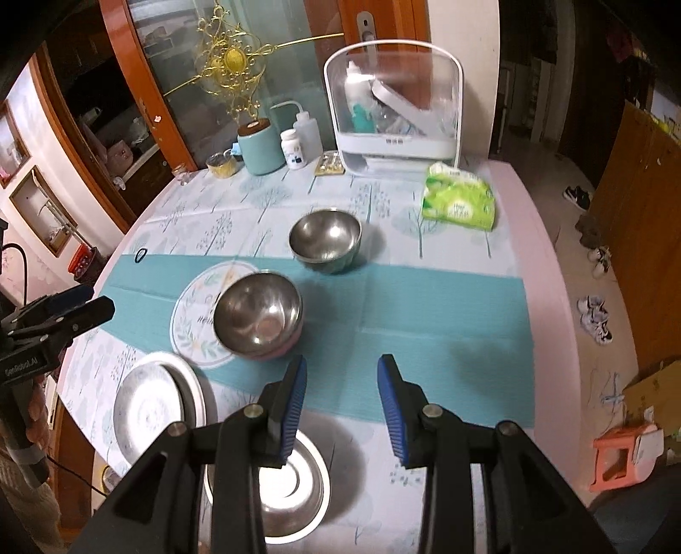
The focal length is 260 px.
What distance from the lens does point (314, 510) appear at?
22.0cm

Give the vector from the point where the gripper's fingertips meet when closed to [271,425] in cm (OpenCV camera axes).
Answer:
(-2.2, 0.3, -6.0)

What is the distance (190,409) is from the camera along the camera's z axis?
29.2cm

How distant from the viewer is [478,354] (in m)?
0.29

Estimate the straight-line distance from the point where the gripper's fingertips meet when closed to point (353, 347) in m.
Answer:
0.20

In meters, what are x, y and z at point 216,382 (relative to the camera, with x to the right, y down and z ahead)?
(-0.180, 0.129, 0.328)

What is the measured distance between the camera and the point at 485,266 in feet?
1.19

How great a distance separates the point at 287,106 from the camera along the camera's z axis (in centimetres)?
55.3

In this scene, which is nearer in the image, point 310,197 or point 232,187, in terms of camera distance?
point 310,197

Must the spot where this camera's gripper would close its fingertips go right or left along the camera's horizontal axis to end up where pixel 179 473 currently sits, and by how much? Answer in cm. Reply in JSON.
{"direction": "left", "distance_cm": 4.2}

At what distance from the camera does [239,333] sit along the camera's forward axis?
324mm

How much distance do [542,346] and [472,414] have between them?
0.14m

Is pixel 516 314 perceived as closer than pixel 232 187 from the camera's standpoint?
Yes

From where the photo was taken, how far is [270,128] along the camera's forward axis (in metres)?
0.53

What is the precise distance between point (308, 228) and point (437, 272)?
0.684ft

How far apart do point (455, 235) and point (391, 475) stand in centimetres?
37.1

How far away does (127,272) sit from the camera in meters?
0.51

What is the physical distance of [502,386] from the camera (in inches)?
10.42

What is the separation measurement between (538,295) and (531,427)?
200 millimetres

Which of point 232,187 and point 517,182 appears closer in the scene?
point 517,182

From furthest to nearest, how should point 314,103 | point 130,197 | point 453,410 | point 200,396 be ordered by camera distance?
point 130,197
point 314,103
point 200,396
point 453,410

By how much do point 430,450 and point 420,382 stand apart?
0.24 metres

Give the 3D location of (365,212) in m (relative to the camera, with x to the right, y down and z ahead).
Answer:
(0.045, -0.149, 0.462)

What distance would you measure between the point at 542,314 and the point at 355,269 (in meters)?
0.30

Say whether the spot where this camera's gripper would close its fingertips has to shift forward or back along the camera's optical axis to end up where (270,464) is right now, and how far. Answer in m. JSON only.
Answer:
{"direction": "back", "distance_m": 0.069}

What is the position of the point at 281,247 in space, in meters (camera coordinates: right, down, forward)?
(-0.106, -0.082, 0.448)

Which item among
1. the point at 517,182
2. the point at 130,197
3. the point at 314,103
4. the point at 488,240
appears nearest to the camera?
the point at 488,240
